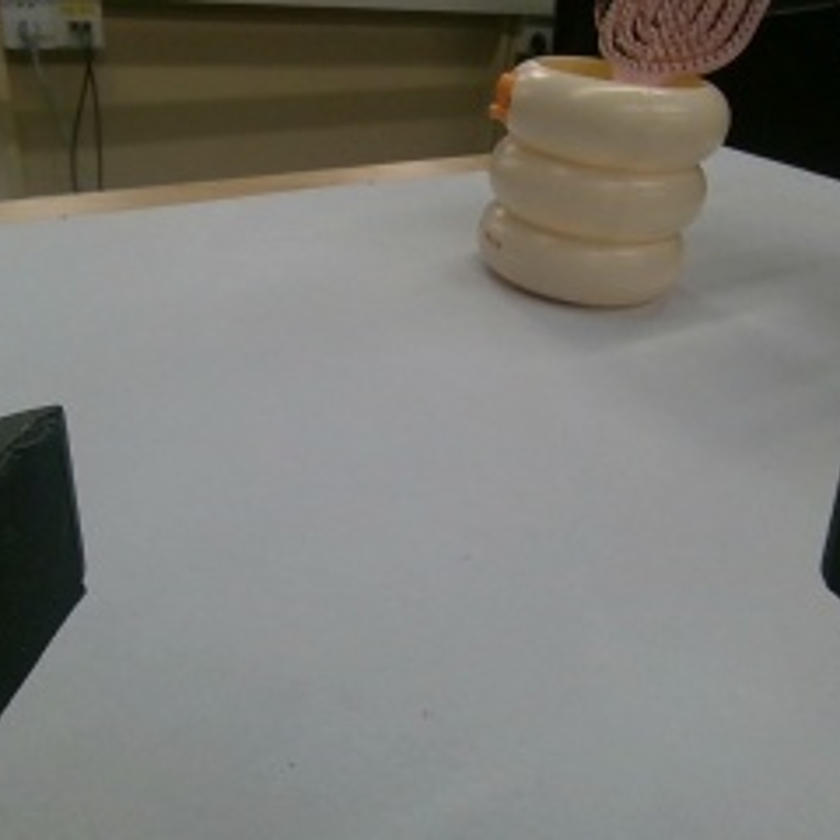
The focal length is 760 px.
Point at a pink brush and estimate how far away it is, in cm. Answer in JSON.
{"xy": [666, 40], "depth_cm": 32.0}
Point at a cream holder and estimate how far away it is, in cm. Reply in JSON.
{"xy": [596, 166], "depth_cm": 33.1}
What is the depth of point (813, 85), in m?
0.896
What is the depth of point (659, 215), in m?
0.337
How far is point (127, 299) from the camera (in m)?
0.336
